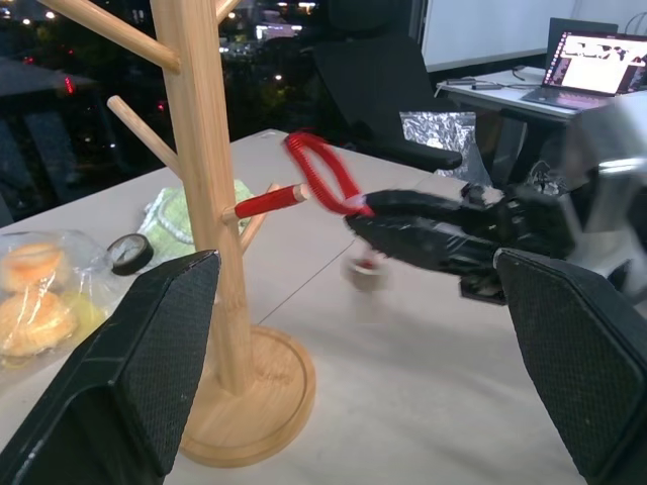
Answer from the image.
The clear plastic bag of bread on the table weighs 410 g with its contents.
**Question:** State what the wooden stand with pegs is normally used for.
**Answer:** It is normally used for hanging things such as mugs or small items.

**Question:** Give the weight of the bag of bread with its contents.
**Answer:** 410 g

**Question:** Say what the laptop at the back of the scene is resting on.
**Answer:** The laptop is on a desk.

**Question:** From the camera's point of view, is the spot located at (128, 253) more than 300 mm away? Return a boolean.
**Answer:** true

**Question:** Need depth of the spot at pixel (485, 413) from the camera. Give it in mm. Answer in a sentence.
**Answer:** The distance between the lens and the spot at pixel (485, 413) is 316 mm.

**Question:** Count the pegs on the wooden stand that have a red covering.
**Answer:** One

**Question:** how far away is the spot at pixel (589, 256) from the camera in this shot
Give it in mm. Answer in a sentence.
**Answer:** The spot at pixel (589, 256) is at a depth of 196 mm.

